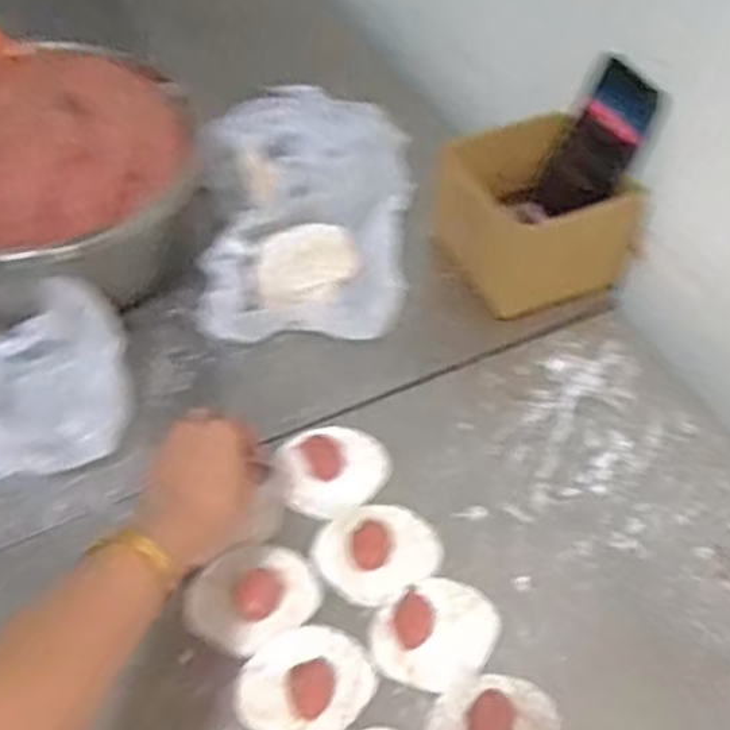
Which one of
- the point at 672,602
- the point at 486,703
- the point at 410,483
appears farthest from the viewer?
the point at 410,483

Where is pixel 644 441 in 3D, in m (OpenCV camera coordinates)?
(0.232, 0.065, 0.702)

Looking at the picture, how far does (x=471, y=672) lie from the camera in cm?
56.8

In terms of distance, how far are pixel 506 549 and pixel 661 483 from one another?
14.4 cm

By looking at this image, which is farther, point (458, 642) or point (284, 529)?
point (284, 529)

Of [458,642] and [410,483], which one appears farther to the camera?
[410,483]

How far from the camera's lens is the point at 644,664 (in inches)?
22.65

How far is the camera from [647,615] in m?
0.60

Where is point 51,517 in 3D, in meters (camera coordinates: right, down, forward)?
(-0.239, 0.119, 0.658)

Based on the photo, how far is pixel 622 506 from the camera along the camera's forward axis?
0.66 m

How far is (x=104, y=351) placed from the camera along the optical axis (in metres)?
0.68

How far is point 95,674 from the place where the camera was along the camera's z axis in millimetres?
388

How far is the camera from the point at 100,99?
0.73m

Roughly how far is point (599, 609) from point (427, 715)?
152 mm

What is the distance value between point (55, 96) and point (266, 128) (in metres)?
0.21

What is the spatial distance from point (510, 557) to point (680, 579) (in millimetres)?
128

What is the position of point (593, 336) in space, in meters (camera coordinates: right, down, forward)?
(0.205, -0.023, 0.773)

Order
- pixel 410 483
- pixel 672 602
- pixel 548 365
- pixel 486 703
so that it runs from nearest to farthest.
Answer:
1. pixel 486 703
2. pixel 672 602
3. pixel 410 483
4. pixel 548 365

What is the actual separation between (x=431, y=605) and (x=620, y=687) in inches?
5.64

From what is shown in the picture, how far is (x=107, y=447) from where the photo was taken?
67.9cm

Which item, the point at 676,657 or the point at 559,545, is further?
the point at 559,545

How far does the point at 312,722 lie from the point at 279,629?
7.0 centimetres

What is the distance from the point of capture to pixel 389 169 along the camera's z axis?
828 millimetres
